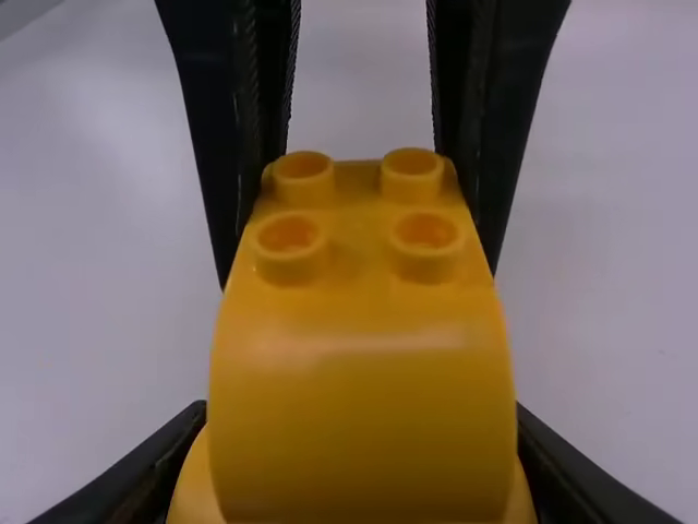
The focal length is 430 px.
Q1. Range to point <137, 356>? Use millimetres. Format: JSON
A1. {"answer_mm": 118}

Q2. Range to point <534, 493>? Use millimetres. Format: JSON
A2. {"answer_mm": 73}

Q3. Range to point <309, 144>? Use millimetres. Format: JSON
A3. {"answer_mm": 185}

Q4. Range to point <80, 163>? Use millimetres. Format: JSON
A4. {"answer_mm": 182}

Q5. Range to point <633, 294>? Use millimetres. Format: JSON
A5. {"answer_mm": 128}

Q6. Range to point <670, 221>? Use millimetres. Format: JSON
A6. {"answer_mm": 149}

